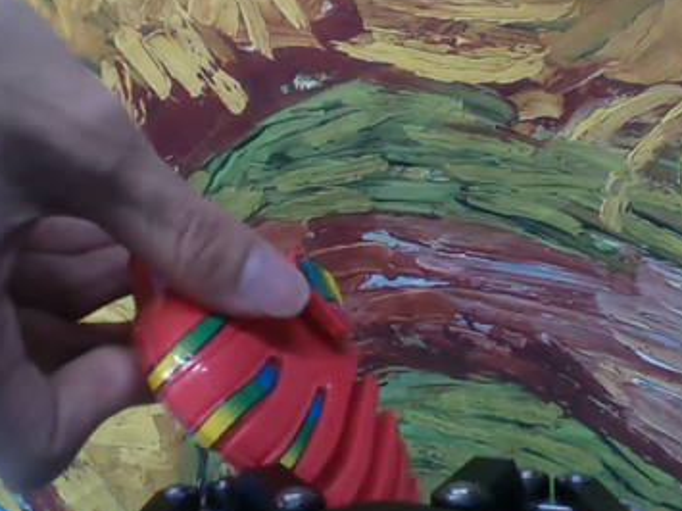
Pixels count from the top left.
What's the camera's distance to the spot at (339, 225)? 0.418 m
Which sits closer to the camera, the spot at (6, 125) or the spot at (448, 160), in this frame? The spot at (6, 125)
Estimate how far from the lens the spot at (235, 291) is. 0.190 m
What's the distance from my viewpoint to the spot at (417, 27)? 0.419 m
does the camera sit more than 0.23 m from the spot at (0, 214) No
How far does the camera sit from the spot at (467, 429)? 0.414 m
